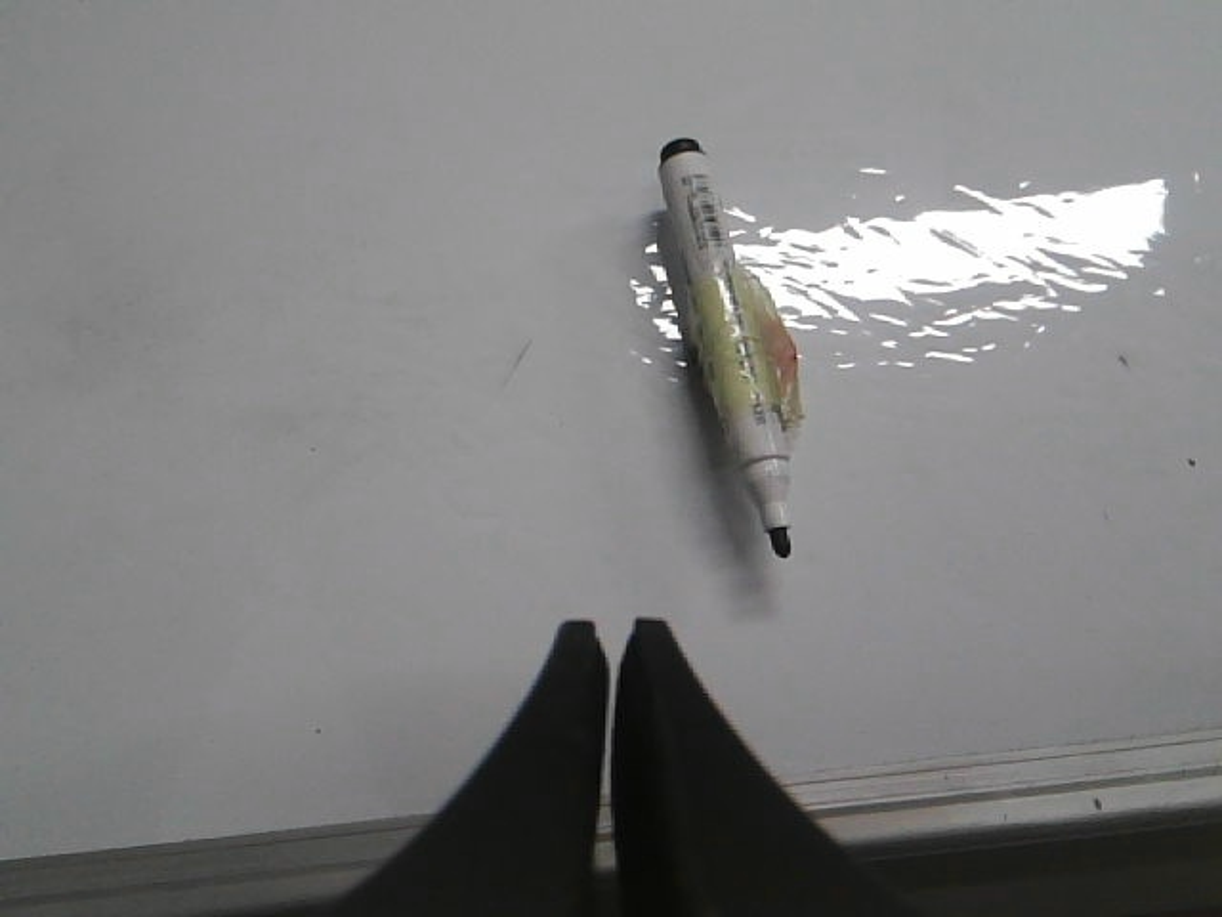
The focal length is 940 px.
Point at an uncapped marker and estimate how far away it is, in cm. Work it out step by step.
Pixel: (728, 346)
Endpoints: (695, 363), (785, 326)
Size in the image = sqrt((785 - 695)**2 + (363 - 326)**2) = 97 px
True size ~ 2.9 cm
Depth = focal length * true size / size in the image = 940 * 2.9 / 97 = 28.1 cm
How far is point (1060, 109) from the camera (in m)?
0.31
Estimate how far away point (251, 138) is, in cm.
32.4
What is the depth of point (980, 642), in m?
0.25
